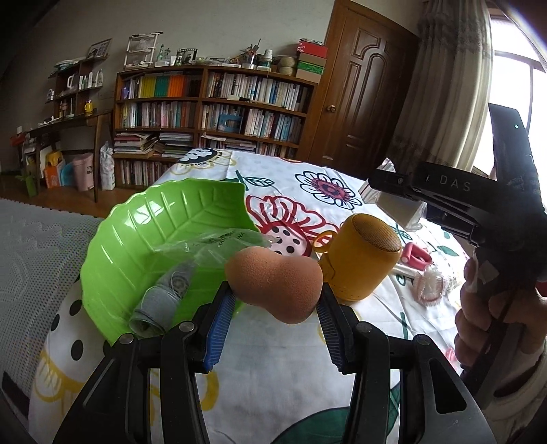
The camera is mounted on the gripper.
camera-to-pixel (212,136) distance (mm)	1409
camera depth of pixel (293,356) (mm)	158
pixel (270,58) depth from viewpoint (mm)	1149
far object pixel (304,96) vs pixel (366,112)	pixel (366,112)
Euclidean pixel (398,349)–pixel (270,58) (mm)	1701
